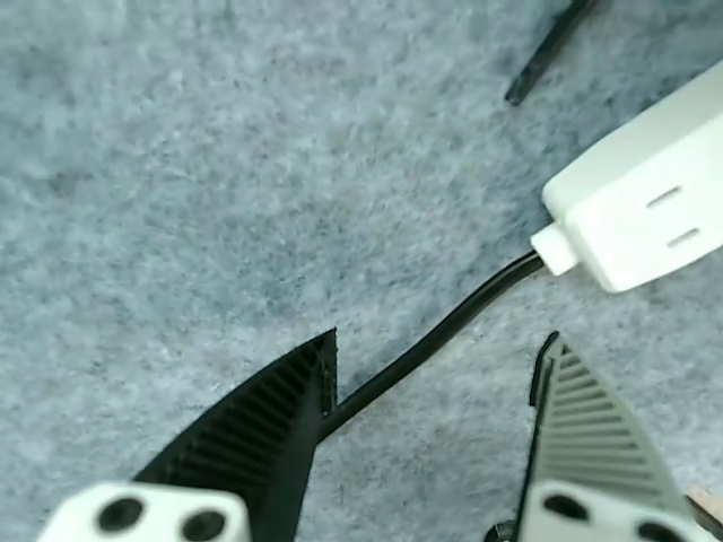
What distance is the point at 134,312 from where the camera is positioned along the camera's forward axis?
0.125 m

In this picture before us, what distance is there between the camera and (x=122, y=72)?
97 millimetres

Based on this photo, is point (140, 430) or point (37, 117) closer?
point (37, 117)

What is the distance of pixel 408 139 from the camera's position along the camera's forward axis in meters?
0.108

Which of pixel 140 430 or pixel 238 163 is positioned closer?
pixel 238 163

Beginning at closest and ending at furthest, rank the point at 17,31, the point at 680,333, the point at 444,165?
the point at 17,31, the point at 444,165, the point at 680,333

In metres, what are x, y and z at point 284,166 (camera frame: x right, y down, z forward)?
(-0.015, -0.021, 0.109)

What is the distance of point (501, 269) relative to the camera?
0.420 feet

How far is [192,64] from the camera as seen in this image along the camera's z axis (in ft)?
0.318

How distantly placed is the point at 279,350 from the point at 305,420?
33 millimetres

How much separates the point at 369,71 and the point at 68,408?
0.118 m

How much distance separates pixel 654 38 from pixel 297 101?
0.232ft

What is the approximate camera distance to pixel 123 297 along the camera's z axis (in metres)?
0.123

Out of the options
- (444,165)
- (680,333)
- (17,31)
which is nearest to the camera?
(17,31)

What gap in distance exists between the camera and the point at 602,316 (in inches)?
5.51

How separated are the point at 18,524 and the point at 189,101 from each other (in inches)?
6.08

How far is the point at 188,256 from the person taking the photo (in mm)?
118

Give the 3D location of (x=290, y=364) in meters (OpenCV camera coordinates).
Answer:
(-0.014, 0.022, 0.114)

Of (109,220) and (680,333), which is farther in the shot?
(680,333)

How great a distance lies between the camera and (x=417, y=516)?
0.174m

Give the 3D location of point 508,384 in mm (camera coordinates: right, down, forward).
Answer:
(45, 34, 147)

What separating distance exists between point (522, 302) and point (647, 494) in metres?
0.063

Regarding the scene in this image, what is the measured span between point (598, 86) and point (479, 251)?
4.3cm
